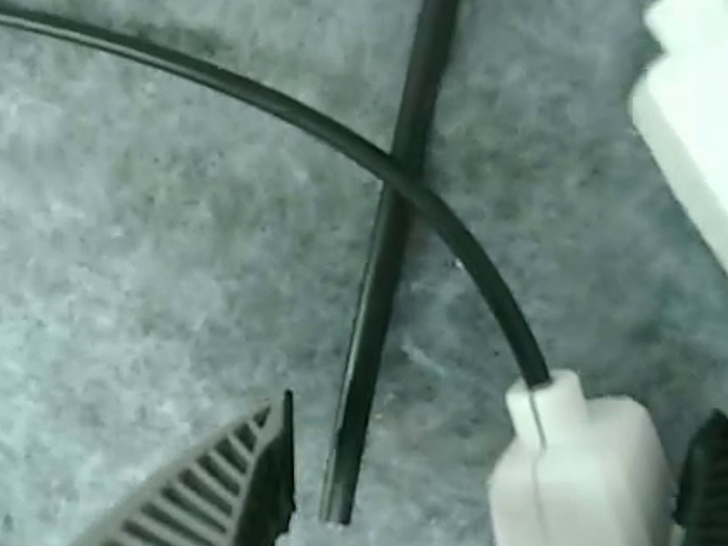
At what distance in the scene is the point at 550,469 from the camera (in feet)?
0.34

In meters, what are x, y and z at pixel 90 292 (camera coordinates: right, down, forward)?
(-0.047, 0.003, 0.134)

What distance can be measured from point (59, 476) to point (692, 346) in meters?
0.11

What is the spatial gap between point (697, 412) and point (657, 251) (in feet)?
0.09

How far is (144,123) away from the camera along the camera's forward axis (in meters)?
0.13

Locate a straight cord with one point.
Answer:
[427,31]

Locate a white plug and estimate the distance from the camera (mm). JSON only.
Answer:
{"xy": [574, 539], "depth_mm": 100}

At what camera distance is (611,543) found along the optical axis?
0.320ft

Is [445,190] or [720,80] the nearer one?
[720,80]

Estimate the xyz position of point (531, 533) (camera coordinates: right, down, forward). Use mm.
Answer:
(22, 35, 103)

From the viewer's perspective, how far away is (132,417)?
0.14 m

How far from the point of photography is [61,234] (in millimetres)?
134

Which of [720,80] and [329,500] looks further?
[329,500]

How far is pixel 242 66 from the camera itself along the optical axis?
12.6cm

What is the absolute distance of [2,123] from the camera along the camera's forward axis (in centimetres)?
13.3

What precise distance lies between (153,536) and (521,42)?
0.286 ft

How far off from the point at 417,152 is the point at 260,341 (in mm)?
41

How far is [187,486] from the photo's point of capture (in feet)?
0.33
